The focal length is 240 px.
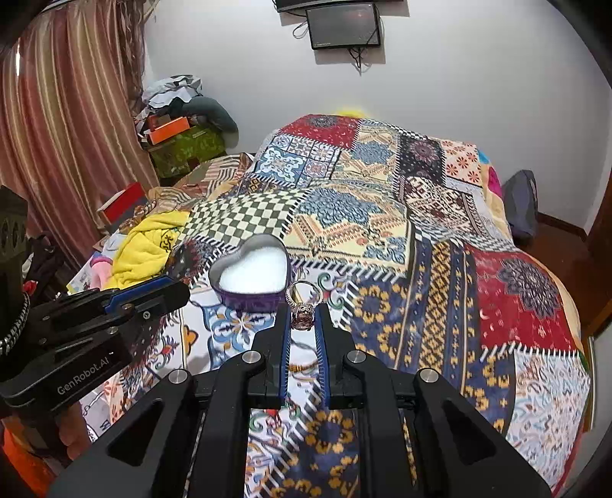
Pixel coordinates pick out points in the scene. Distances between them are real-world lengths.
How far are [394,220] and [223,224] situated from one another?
0.852ft

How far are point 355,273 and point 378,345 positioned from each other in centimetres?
8.6

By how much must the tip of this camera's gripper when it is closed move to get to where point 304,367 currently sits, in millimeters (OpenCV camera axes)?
(4, 71, 76)

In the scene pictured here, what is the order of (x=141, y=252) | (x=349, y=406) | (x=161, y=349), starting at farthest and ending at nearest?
(x=141, y=252) → (x=161, y=349) → (x=349, y=406)

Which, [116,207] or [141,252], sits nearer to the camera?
[141,252]

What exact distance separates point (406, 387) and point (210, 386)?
0.211 feet

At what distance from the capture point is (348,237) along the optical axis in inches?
11.63

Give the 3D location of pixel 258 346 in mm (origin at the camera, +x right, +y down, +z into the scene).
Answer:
(-15, 36, 86)

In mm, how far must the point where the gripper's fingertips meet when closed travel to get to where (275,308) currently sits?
129

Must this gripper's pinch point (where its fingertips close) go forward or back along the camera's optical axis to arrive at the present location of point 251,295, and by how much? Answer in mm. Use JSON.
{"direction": "forward", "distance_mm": 107}

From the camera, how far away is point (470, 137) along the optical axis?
1.009 meters

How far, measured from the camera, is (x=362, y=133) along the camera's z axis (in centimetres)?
67.2

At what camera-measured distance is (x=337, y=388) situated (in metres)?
0.067

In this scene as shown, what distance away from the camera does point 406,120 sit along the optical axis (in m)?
1.137

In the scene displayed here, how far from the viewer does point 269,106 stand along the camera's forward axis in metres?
1.392

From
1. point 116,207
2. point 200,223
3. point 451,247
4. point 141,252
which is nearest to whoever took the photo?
point 451,247

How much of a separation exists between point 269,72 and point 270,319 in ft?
5.181

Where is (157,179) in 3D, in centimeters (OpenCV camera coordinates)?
(-113.1, -59.1, 158.3)

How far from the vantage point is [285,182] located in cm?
58.1

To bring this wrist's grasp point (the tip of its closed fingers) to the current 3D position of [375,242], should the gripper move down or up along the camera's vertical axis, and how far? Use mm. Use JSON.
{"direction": "up", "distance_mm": 50}

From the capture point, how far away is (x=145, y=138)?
1311 mm

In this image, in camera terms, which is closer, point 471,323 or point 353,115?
point 471,323

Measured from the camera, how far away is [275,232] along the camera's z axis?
1.111 feet

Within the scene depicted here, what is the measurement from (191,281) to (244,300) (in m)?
0.103

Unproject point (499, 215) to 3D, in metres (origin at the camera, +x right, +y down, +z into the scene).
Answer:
(0.553, -0.103, 0.468)

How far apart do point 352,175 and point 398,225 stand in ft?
1.024
